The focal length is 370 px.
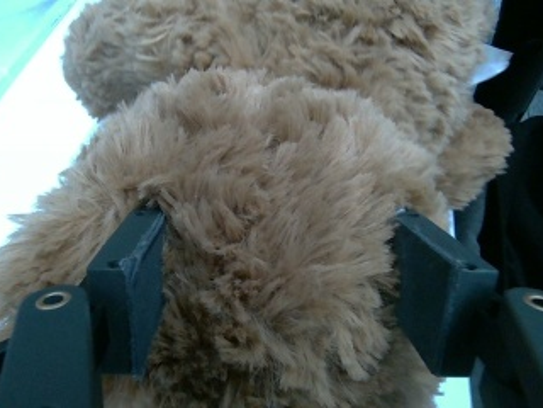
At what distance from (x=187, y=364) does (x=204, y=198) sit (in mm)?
39

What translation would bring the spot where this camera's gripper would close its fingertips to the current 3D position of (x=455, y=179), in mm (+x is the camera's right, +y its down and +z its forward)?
(81, -18, 56)

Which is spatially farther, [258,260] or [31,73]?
[31,73]

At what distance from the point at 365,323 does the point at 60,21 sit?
324 millimetres

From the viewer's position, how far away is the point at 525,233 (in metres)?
0.275

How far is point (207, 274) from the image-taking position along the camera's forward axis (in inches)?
3.32

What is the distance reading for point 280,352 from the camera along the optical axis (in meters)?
0.081

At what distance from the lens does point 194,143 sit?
0.306ft

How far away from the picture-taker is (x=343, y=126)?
0.323ft

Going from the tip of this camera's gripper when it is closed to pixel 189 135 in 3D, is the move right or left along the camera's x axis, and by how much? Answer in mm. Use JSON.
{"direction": "left", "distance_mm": 21}

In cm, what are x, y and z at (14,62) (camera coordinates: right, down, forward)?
(-19.2, -10.6, 25.7)

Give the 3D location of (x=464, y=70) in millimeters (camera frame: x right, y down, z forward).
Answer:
(73, -51, 147)

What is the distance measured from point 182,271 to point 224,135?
0.035m

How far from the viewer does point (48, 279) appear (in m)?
0.082

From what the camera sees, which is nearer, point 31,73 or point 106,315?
point 106,315

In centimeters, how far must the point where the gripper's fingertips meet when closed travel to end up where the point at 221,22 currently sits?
7.3

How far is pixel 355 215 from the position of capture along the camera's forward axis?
3.53 inches

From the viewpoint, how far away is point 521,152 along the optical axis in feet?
1.073

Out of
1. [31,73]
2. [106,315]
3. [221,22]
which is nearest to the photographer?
[106,315]

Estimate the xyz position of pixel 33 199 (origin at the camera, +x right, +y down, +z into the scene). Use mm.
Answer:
(-140, -3, 204)

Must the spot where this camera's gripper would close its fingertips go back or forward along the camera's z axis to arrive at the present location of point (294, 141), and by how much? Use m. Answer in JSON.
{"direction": "back", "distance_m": 0.019}

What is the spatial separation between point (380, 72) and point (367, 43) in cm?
1.2

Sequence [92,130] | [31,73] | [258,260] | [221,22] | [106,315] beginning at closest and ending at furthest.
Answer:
[106,315] → [258,260] → [221,22] → [92,130] → [31,73]

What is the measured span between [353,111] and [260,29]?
0.055m

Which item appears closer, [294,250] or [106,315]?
[106,315]

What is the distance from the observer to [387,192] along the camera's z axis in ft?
0.309
